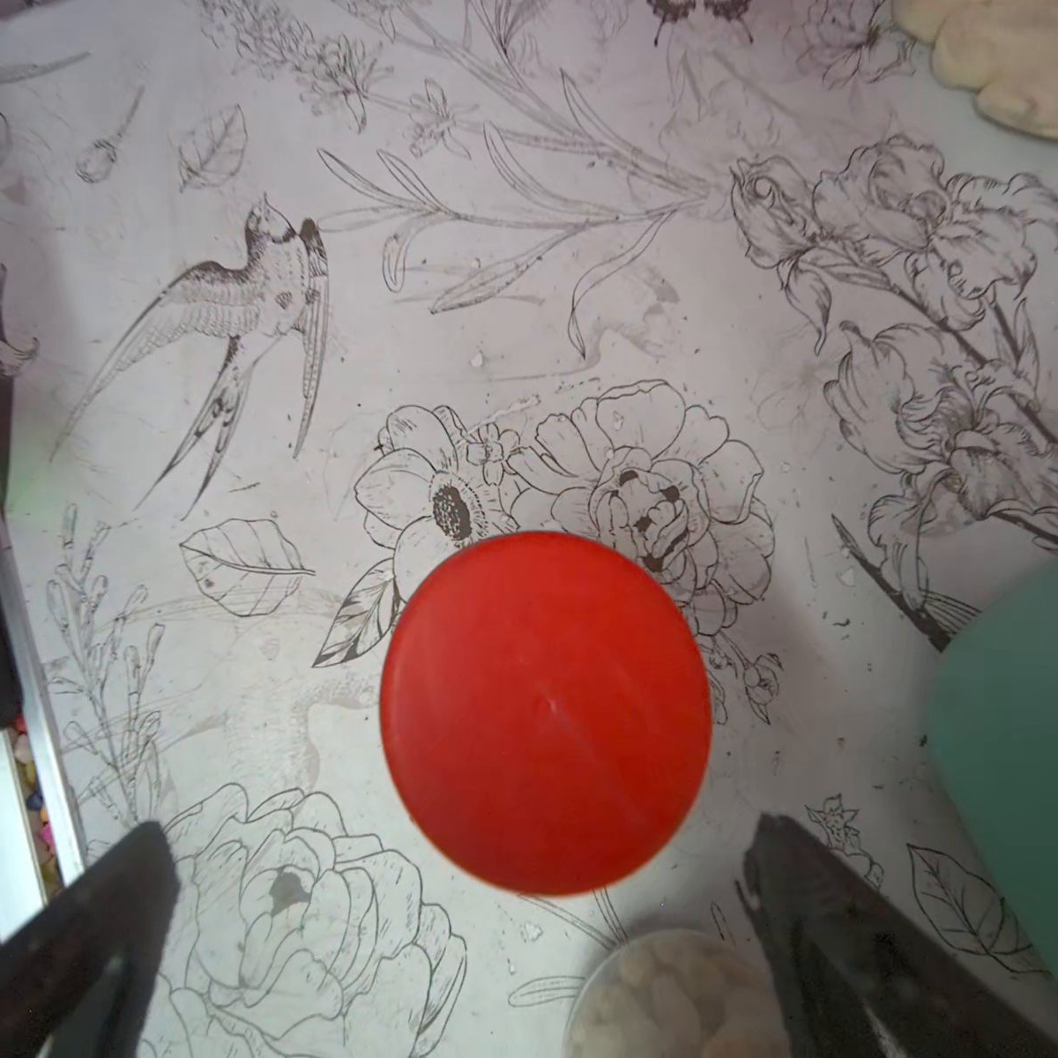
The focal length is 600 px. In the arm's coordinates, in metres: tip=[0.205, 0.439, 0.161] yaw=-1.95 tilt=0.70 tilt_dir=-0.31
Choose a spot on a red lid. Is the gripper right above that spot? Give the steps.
Red lid: at (543, 674)
Spot straight below the gripper: (470, 830)
Offset right in the image ~ 0.014 m
Offset up in the image ~ 0.026 m
Image right, in the arm's axes = (cos(yaw), sin(yaw)) = (cos(-1.95), sin(-1.95)) = (-0.370, -0.929)
Image up, in the arm's axes = (-sin(yaw), cos(yaw)) = (0.929, -0.370)
Move = offset right * image right + offset up * image up = 0.014 * (-0.370, -0.929) + 0.026 * (0.929, -0.370) = (0.019, -0.023) m
New position = tip + move = (0.205, 0.439) + (0.019, -0.023) = (0.224, 0.416) m
Distance to move = sqrt(0.019**2 + (-0.023)**2) = 0.030 m
Lined up (within 0.02 m)? 0.030 >= 0.02, so no
